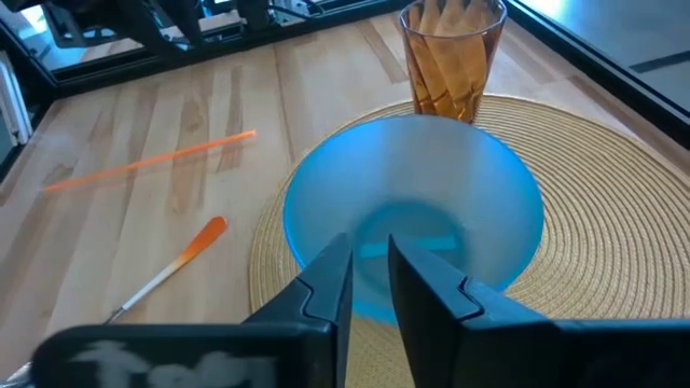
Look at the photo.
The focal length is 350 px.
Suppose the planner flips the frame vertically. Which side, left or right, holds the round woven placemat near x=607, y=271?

right

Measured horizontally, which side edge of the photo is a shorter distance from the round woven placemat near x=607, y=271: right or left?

right

